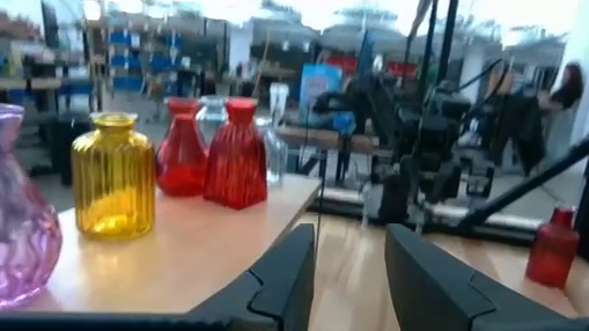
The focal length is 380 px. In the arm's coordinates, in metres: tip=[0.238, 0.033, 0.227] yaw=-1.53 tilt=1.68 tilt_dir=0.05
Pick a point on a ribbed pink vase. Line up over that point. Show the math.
Ribbed pink vase: at (2, 219)
Where the gripper would land: below the picture
Error right in the picture ≈ -0.177 m
Error up in the picture ≈ 0.084 m
Picture right, in the arm's axes = (cos(yaw), sin(yaw)) = (cos(-1.53), sin(-1.53)) = (0.041, -0.999)
Picture up, in the arm's axes = (-sin(yaw), cos(yaw)) = (0.999, 0.041)
Move = error right × picture right + error up × picture up = -0.177 × (0.041, -0.999) + 0.084 × (0.999, 0.041) = (0.077, 0.180) m
Goal = tip + move = (0.238, 0.033) + (0.077, 0.180) = (0.315, 0.213) m
Distance to move = √(0.077² + 0.180²) = 0.196 m
Lined up before the move (within 0.02 m)? 0.196 ≥ 0.02, so no
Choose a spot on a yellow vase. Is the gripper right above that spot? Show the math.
Yellow vase: at (113, 167)
Where the gripper would land: below the picture
Error right in the picture ≈ -0.163 m
Error up in the picture ≈ 0.171 m
Picture right, in the arm's axes = (cos(yaw), sin(yaw)) = (cos(-1.53), sin(-1.53)) = (0.041, -0.999)
Picture up, in the arm's axes = (-sin(yaw), cos(yaw)) = (0.999, 0.041)
Move = error right × picture right + error up × picture up = -0.163 × (0.041, -0.999) + 0.171 × (0.999, 0.041) = (0.164, 0.170) m
Goal = tip + move = (0.238, 0.033) + (0.164, 0.170) = (0.402, 0.203) m
Distance to move = √(0.164² + 0.170²) = 0.236 m
Lined up (within 0.02 m)? 0.236 ≥ 0.02, so no
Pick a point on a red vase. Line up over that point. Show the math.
Red vase: at (237, 161)
Where the gripper would land: below the picture
Error right in the picture ≈ -0.095 m
Error up in the picture ≈ 0.282 m
Picture right, in the arm's axes = (cos(yaw), sin(yaw)) = (cos(-1.53), sin(-1.53)) = (0.041, -0.999)
Picture up, in the arm's axes = (-sin(yaw), cos(yaw)) = (0.999, 0.041)
Move = error right × picture right + error up × picture up = -0.095 × (0.041, -0.999) + 0.282 × (0.999, 0.041) = (0.278, 0.106) m
Goal = tip + move = (0.238, 0.033) + (0.278, 0.106) = (0.516, 0.139) m
Distance to move = √(0.278² + 0.106²) = 0.298 m
Lined up before the move (within 0.02 m)? 0.298 ≥ 0.02, so no
